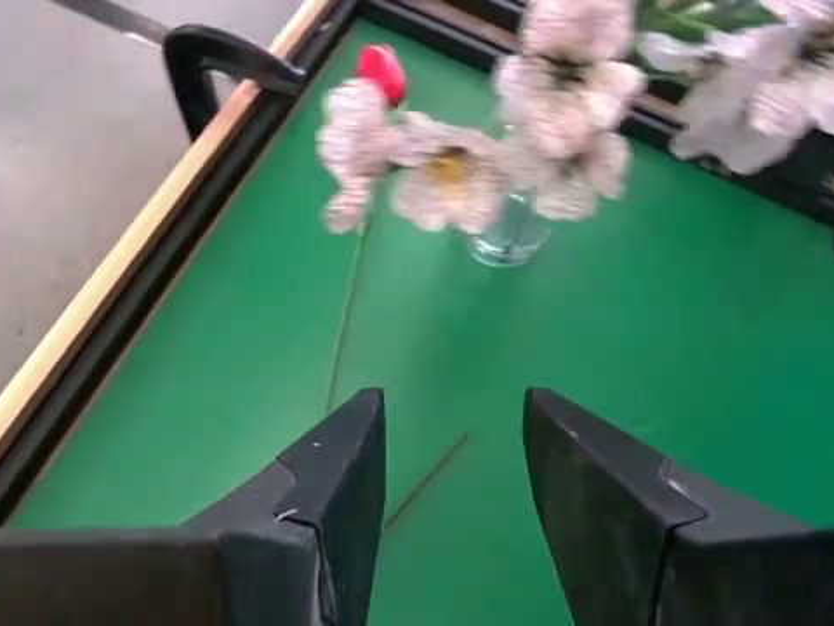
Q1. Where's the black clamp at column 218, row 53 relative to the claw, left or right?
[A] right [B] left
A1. [B] left

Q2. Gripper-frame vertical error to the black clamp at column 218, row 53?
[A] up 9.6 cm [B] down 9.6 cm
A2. [A] up 9.6 cm

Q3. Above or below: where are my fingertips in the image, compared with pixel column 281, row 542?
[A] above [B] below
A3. [A] above

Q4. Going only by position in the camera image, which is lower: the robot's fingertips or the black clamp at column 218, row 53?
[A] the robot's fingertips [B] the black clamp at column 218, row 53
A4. [A] the robot's fingertips

